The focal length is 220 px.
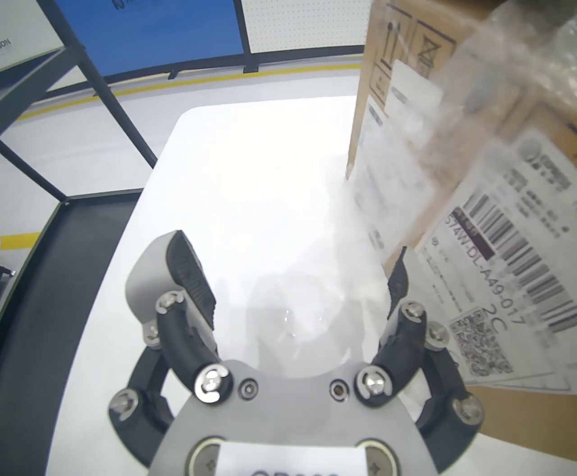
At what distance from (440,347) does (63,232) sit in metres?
0.841

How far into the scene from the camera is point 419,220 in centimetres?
12.8

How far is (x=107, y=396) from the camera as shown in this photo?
0.497 ft

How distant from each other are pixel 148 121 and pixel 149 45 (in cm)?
76.8

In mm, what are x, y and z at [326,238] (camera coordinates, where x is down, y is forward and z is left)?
(0, 212, -32)

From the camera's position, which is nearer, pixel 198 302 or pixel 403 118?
pixel 198 302

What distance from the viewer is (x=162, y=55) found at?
5.862 ft

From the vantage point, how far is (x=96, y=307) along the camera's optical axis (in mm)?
188

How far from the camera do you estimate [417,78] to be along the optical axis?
107 millimetres

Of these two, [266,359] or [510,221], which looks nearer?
[510,221]

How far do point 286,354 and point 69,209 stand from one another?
2.640 ft

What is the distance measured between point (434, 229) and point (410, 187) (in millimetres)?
31

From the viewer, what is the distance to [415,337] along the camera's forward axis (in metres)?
0.072

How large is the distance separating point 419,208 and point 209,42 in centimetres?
245.2

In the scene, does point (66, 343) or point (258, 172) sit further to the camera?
point (66, 343)

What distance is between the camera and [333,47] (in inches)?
71.79

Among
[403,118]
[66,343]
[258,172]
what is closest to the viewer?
[403,118]

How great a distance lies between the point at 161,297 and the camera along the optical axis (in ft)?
0.248

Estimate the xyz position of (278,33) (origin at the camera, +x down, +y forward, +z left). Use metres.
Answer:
(-1.727, 1.722, 0.130)

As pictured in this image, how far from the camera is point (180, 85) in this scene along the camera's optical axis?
1.859 meters

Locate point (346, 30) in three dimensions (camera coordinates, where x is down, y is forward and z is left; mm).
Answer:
(-1761, 1718, -442)

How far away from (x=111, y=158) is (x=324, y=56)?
6.379 feet

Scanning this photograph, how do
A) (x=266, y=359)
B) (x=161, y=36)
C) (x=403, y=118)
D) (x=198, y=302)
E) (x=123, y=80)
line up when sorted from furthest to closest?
(x=123, y=80), (x=161, y=36), (x=266, y=359), (x=403, y=118), (x=198, y=302)
